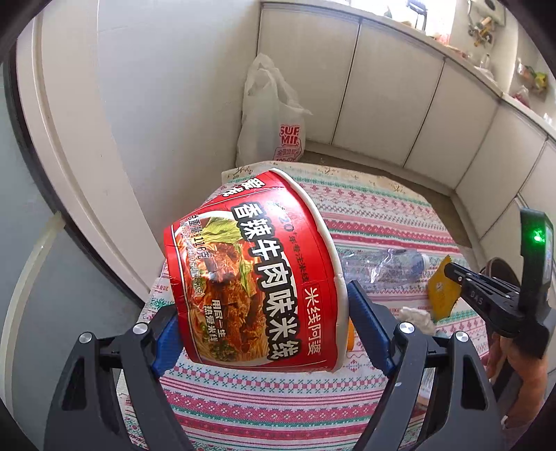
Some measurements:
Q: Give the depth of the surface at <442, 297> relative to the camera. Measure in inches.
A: 9.3in
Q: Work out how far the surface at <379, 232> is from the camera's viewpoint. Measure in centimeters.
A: 37.4cm
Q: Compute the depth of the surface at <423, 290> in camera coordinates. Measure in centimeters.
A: 29.4cm
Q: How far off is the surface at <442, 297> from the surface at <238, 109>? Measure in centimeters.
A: 81.8cm
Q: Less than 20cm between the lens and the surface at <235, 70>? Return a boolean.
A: false
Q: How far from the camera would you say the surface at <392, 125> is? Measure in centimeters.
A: 78.1cm
